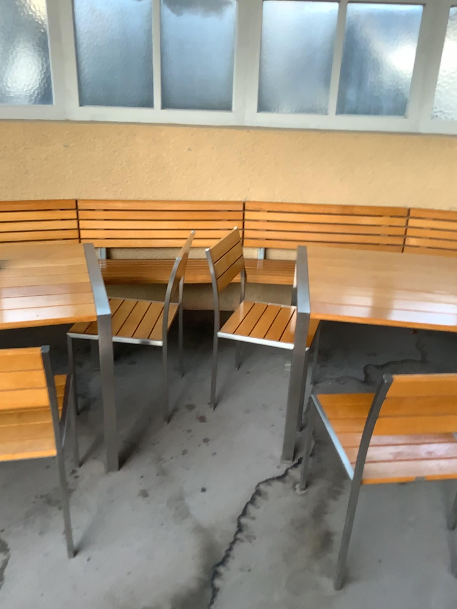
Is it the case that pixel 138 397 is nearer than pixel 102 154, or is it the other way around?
pixel 138 397

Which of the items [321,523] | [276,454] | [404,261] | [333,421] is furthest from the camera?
[404,261]

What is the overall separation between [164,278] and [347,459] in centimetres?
185

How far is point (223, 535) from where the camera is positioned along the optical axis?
1.85 meters

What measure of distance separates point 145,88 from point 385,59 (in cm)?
154

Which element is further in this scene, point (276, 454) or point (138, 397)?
point (138, 397)

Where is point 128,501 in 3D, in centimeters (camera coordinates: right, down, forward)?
(-39, 80, 198)

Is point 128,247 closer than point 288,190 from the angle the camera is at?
Yes

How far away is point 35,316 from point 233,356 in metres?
1.46

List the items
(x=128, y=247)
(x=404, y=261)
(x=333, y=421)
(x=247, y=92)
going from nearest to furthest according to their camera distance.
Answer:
(x=333, y=421)
(x=404, y=261)
(x=128, y=247)
(x=247, y=92)

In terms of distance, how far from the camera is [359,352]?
3.20 m

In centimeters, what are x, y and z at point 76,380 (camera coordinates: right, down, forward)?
(-82, 45, 274)

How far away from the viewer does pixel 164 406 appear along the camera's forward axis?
8.42ft

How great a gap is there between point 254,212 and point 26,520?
89.3 inches

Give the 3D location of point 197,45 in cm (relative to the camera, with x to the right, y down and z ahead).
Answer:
(-19, -160, 318)

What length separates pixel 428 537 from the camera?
1896 mm

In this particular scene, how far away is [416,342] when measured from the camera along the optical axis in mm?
3162

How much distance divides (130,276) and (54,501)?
59.8 inches

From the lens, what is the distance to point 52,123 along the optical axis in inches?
120

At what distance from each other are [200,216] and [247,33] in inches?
46.4

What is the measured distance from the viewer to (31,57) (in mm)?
3057

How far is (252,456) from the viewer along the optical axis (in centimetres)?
226

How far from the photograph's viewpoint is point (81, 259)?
236cm
